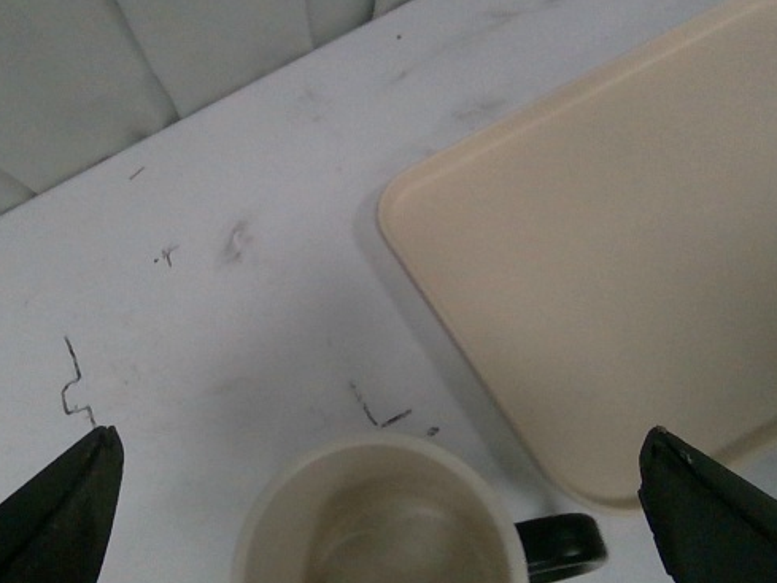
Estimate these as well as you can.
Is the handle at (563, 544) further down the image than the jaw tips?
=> Yes.
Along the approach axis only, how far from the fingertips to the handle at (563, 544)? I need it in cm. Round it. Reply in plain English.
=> The forward offset of the handle at (563, 544) from the gripper's fingertips along the tool axis is 6 centimetres.
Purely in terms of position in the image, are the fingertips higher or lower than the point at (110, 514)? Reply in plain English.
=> In the image, the fingertips appear higher than the point at (110, 514).
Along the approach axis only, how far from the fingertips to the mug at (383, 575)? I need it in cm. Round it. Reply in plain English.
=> The forward offset of the mug at (383, 575) from the gripper's fingertips along the tool axis is 10 centimetres.
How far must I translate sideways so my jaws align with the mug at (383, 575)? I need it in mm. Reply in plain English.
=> With respect to the gripper tips, the lateral displacement of the mug at (383, 575) is 24 millimetres to the right.
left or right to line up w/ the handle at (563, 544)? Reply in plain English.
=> In the photo, the handle at (563, 544) is found to the right of the gripper.
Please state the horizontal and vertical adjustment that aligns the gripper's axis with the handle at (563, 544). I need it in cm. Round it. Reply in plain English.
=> To center the handle at (563, 544) on the tool axis, the gripper moves 7 centimetres to the right and 10 centimetres down.
